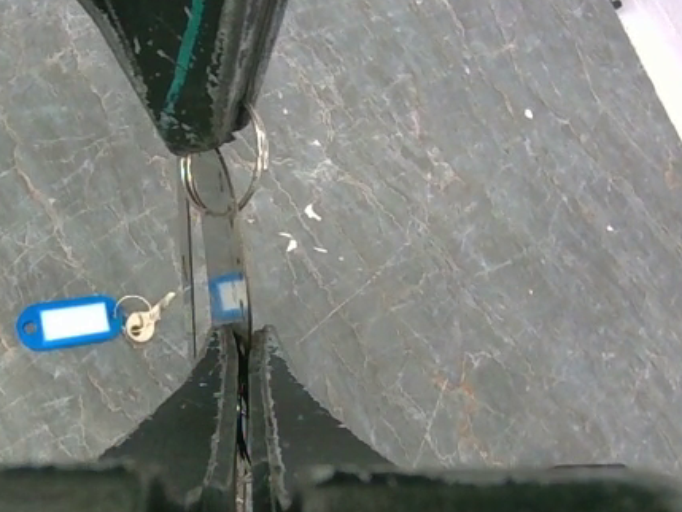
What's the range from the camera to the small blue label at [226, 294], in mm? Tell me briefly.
The small blue label at [226, 294] sits about 139mm away.
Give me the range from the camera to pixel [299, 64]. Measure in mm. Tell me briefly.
I'd estimate 424mm.
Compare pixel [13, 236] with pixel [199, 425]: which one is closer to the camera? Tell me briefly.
Pixel [199, 425] is closest.
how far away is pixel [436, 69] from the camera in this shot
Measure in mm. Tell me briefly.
About 479mm.
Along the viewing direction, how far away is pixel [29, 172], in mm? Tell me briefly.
About 321mm.
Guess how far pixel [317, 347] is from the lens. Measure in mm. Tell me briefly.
It's about 365mm away.
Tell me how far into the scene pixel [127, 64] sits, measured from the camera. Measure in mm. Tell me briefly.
It's about 120mm away.
